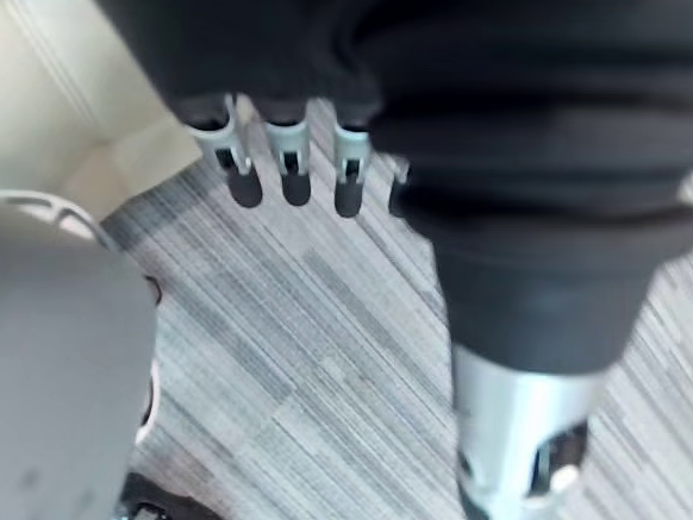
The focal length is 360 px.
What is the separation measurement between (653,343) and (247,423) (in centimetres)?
98.0

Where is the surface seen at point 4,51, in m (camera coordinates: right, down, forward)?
(-0.196, -0.119, 0.206)

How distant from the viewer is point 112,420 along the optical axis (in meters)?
0.12

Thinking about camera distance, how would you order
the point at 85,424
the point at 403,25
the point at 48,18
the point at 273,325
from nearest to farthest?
the point at 403,25, the point at 85,424, the point at 48,18, the point at 273,325

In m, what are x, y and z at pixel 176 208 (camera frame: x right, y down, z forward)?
(-0.255, -0.077, 0.544)

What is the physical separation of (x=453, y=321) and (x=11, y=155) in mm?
328

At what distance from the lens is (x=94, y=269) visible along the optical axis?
121 millimetres

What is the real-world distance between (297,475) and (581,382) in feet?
1.90

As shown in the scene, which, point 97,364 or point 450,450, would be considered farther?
point 450,450

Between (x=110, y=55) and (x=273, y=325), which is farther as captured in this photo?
(x=273, y=325)

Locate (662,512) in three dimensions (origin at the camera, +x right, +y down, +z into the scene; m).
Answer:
(0.755, 0.603, 0.822)

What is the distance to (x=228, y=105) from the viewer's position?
0.307 feet

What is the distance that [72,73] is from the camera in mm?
243

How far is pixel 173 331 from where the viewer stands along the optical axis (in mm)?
515

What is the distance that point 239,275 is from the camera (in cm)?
56.0

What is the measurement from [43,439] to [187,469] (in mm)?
492

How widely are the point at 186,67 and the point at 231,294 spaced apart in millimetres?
516

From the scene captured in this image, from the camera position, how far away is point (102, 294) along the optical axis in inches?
4.71

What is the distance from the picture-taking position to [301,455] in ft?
1.80

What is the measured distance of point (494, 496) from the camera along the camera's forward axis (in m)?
0.08

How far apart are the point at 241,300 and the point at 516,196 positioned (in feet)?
1.76

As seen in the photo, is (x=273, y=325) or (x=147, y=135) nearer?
(x=147, y=135)

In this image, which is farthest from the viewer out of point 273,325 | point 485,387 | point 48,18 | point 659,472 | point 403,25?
point 659,472
